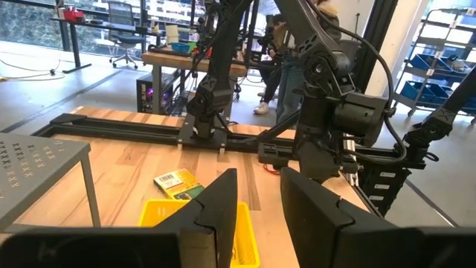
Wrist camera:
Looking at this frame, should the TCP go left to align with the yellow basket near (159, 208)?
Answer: yep
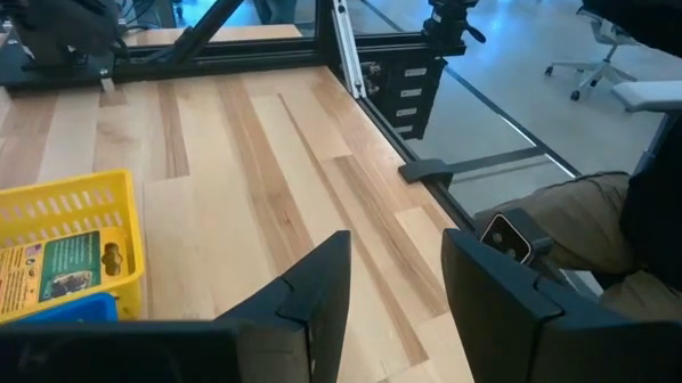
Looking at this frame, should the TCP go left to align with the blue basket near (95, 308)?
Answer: yep
